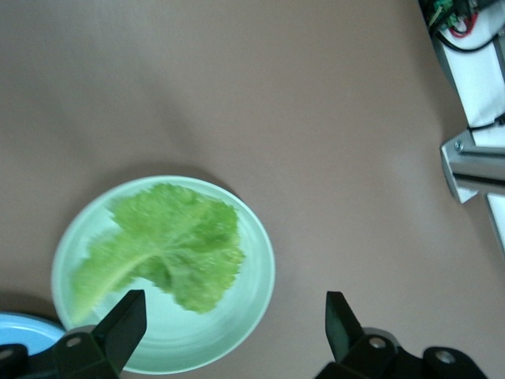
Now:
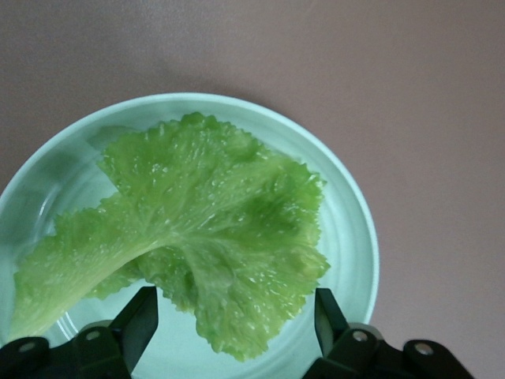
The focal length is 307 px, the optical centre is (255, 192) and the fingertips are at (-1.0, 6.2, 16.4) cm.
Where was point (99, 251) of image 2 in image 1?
[115, 263]
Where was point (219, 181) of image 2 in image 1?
[177, 217]
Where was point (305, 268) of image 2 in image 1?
[231, 259]
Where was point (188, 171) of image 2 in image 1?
[159, 214]
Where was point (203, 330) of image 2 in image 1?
[177, 299]
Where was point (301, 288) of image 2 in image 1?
[231, 271]
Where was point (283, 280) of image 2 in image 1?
[220, 267]
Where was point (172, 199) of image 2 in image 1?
[152, 230]
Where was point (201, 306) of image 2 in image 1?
[175, 286]
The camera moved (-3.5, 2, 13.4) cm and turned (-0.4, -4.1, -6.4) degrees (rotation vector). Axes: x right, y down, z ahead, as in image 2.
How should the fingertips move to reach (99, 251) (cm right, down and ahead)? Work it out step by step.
Same point in image 1: (115, 263)
Lens distortion: small
With the camera's turn undone = (115, 263) rotated by (0.4, 4.1, 6.4) degrees = (134, 244)
Disparity in x = 134 - 99 = 35 px
Pixels from centre = 134 - 255 = -121 px
Depth = (focal length * move right - pixels from centre * move ahead) / disparity = (307 * (-3.5) - (-121) * 13.4) / 35 = (-1074.5 - (-1621.4)) / 35 = 546.9 / 35 = 15.6 cm
Right of the camera = (x - centre x) * depth / focal length = (99 - 255) * 15.6 / 307 = -7.9 cm
Down from the camera = (y - centre y) * depth / focal length = (251 - 192) * 15.6 / 307 = 3.0 cm
Offset = (right, down, depth) - fingertips = (-7.9, 3.0, 15.6) - (-1.0, 6.2, 16.4) = (-6.9, -3.2, -0.8) cm
Is that point where the fingertips would close? no
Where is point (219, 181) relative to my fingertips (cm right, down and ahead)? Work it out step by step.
Same point in image 1: (177, 217)
Lens distortion: small
With the camera's turn undone = (177, 217) rotated by (0.4, 4.1, 6.4) degrees = (198, 207)
Disparity in y = 207 - 181 = 26 px
Pixels from centre = 207 - 192 = 15 px
Depth = (focal length * move down - pixels from centre * move ahead) / disparity = (307 * 2 - 15 * 13.4) / 26 = (614 - 201) / 26 = 413 / 26 = 15.9 cm
Right of the camera = (x - centre x) * depth / focal length = (219 - 255) * 15.9 / 307 = -1.9 cm
Down from the camera = (y - centre y) * depth / focal length = (181 - 192) * 15.9 / 307 = -0.6 cm
Offset = (right, down, depth) - fingertips = (-1.9, -0.6, 15.9) - (-1.0, 6.2, 16.4) = (-0.9, -6.8, -0.5) cm
Is that point where the fingertips would close? no
